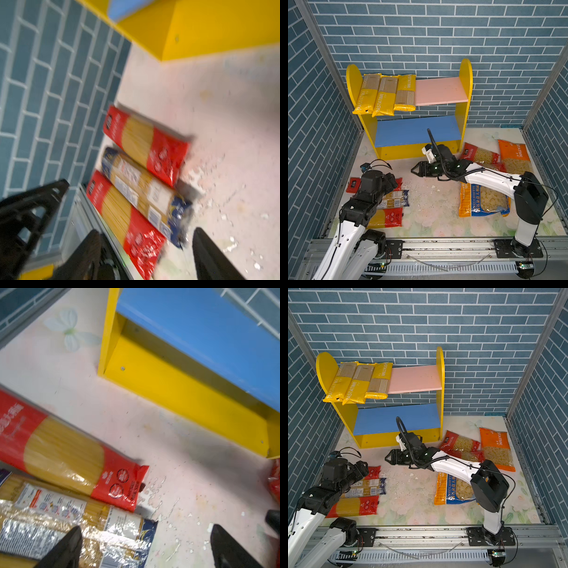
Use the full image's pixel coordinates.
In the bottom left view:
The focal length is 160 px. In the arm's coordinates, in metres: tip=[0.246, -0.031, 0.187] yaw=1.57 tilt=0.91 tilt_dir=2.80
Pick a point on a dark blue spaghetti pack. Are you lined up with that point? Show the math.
Dark blue spaghetti pack: pixel (24, 513)
Going straight down, the gripper lands at: (102, 518)
Gap right in the image ≈ -0.093 m
Gap up in the image ≈ 0.007 m
Image right, in the arm's axes = (cos(yaw), sin(yaw)) = (cos(1.57), sin(1.57)) = (0.001, 1.000)
Image up, in the arm's axes = (-sin(yaw), cos(yaw)) = (-1.000, 0.001)
Move = gap right × image right + gap up × image up = -0.093 × (0.001, 1.000) + 0.007 × (-1.000, 0.001) = (-0.007, -0.093) m
Goal = tip + move = (0.246, -0.031) + (-0.007, -0.093) = (0.239, -0.124) m
Length of the move = √((-0.007)² + (-0.093)²) = 0.093 m
Lined up (within 0.02 m)? 0.093 ≥ 0.02, so no
